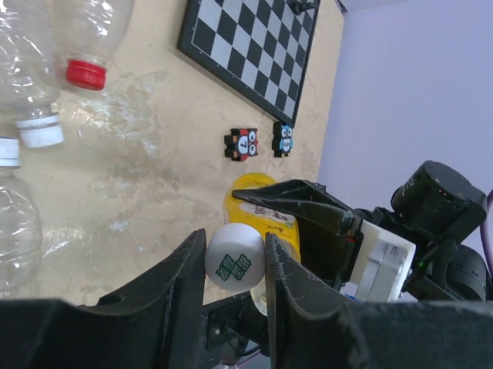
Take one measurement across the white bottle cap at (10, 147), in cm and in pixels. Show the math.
Real size ≈ 2.1 cm
Edges: (10, 137), (10, 166)
Size in pixels = 166 − 137 = 29 px
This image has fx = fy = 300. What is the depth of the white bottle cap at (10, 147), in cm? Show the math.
Distance from the camera = focal length × real size ÷ size in pixels = 300 × 2.1 ÷ 29 = 21.7 cm
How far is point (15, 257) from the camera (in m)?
0.232
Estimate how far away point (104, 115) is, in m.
0.323
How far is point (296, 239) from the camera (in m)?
0.260
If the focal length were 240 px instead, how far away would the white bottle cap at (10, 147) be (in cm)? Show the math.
Distance from the camera = focal length × real size ÷ size in pixels = 240 × 2.1 ÷ 29 = 17.4 cm
